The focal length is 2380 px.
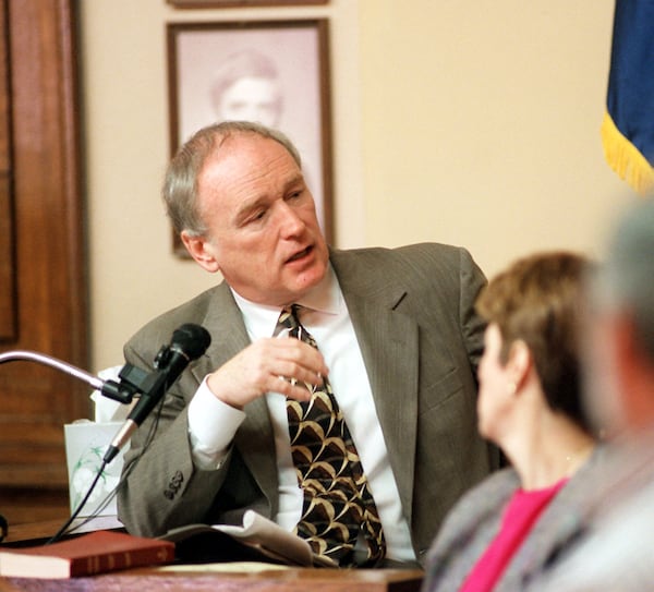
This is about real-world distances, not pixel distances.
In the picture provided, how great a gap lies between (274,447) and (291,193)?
68 centimetres

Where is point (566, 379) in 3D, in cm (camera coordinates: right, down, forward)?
(33, 12, 327)

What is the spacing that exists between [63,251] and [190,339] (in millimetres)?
4347

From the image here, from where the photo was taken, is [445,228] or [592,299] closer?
[592,299]

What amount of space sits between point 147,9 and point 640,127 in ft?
8.26

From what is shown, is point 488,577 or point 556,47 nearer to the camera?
point 488,577

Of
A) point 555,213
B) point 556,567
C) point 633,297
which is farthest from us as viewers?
point 555,213

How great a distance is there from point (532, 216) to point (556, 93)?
447 mm

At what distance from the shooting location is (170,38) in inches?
353

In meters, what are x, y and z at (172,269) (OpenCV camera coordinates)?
(-0.59, -0.10, 9.12)

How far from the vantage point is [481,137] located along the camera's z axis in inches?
337

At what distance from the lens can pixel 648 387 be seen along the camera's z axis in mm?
2115

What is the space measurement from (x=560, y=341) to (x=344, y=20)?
224 inches

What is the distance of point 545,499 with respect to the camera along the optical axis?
332 cm

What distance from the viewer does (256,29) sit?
29.2 ft

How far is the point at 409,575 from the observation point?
13.2ft

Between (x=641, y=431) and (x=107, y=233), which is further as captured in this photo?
(x=107, y=233)

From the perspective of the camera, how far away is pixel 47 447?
9250mm

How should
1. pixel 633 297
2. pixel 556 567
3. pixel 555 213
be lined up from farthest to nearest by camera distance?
pixel 555 213, pixel 556 567, pixel 633 297

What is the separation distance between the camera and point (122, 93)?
30.0 feet

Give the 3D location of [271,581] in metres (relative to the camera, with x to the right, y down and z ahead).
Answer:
(-0.09, 0.47, 3.94)

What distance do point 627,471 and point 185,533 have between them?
2308 millimetres

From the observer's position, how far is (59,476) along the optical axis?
916 cm
